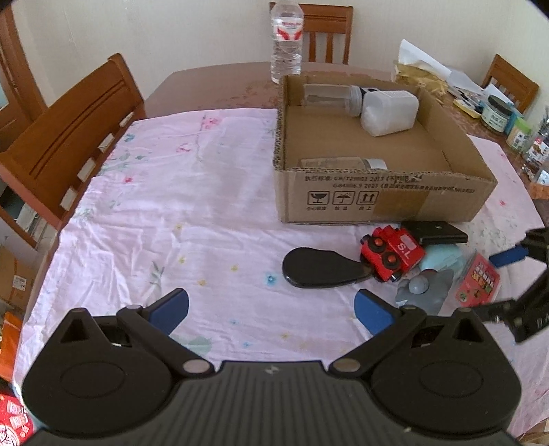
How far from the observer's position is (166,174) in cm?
32.4

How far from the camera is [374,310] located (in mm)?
112

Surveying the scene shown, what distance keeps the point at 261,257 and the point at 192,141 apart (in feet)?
0.75

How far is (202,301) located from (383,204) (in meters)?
0.20

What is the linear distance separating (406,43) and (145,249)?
625 millimetres

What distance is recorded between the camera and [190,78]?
542mm

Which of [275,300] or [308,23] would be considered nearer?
[275,300]

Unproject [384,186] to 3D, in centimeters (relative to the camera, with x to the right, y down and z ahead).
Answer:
(10.4, -4.1, 21.7)

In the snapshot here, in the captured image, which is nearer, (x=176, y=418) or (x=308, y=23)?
(x=176, y=418)

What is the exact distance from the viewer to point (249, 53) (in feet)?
3.47

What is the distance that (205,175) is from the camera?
316 mm

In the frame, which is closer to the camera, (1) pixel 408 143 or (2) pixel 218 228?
(2) pixel 218 228

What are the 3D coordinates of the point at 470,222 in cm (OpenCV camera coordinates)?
(26.3, -1.1, 26.3)

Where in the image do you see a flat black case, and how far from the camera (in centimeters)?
[436, 231], 22.5 centimeters

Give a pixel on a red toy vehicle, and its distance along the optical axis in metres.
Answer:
[394, 254], 0.216 metres

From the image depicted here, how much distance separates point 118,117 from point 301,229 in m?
0.50

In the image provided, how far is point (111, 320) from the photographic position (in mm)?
82

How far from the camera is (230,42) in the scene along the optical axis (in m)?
1.00

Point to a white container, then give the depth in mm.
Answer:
(391, 112), 301 mm

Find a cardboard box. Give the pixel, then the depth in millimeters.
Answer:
(384,195), 228 millimeters

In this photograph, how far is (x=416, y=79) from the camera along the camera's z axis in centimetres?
43.1

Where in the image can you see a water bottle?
(286, 41)
